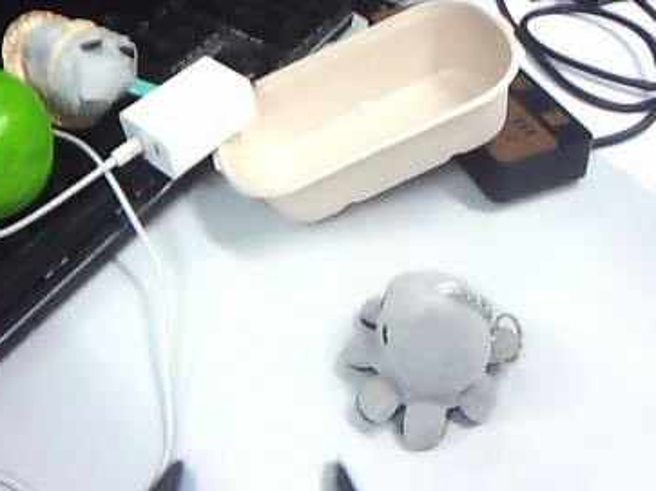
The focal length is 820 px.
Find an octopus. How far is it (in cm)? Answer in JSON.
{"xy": [430, 352], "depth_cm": 38.5}
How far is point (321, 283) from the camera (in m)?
0.47
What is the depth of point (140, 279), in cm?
47.0
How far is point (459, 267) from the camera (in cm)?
47.6
